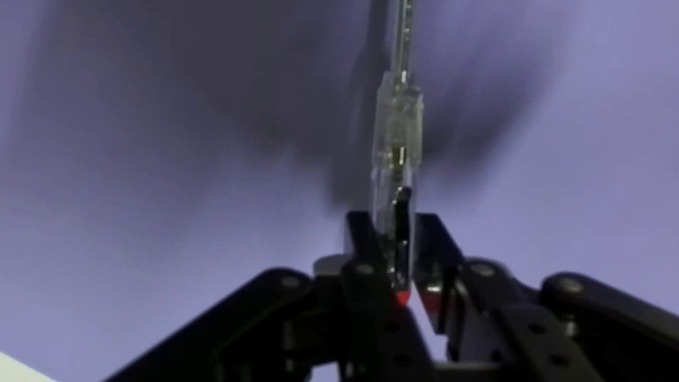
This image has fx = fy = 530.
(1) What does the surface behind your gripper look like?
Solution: It is a plain, smooth-looking purplish surface with blurry shadows on it.
(2) Distance from the point at x=398, y=115 to the spot at x=93, y=173, in cm? A rough figure will do. Leave out the unit.
Solution: 11
(3) Which one is closer to the lens, the spot at x=86, y=241 or the point at x=398, y=115, in this image?
Solution: point at x=398, y=115
(4) Which lies at a shorter distance from the camera: the spot at x=74, y=39 or the spot at x=619, y=271?
Solution: spot at x=74, y=39
(5) Estimate depth: the spot at x=93, y=173. In cm, please. A rough figure will do. Leave out the unit.
Solution: 19
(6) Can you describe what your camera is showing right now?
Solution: A black gripper is around a slender, clear object with dark and red parts, seen against a plain purplish background with soft shadows.
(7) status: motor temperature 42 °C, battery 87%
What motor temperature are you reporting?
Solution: My motor temperature is 42 °C.
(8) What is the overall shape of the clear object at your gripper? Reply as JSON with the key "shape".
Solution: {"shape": "long and thin"}
